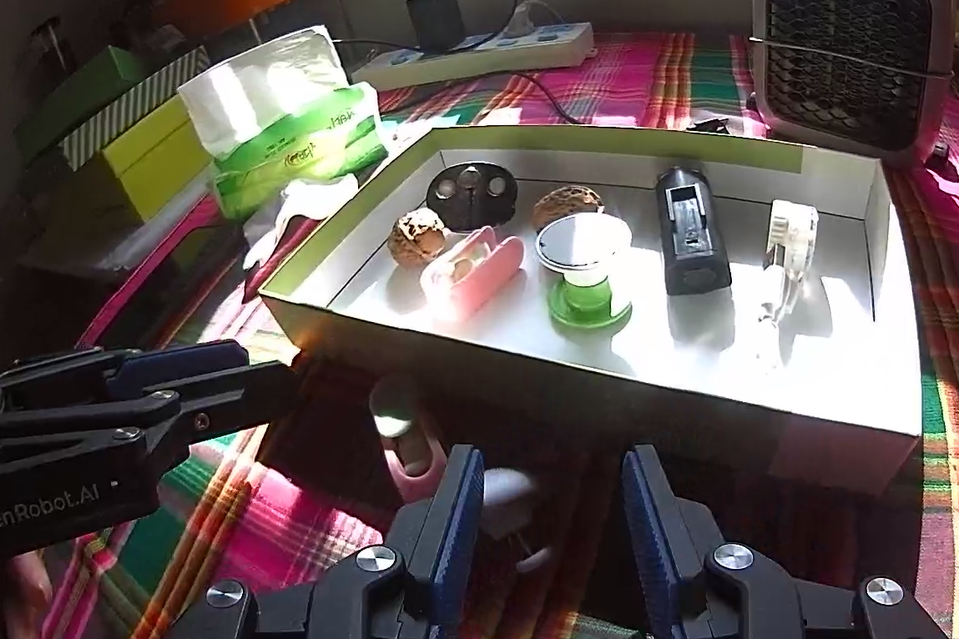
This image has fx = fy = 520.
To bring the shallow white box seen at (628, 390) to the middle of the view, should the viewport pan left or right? right
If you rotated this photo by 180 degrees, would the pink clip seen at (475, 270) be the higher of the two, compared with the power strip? yes
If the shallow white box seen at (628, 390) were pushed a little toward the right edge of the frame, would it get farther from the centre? yes
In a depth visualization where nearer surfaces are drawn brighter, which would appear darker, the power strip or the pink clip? the power strip
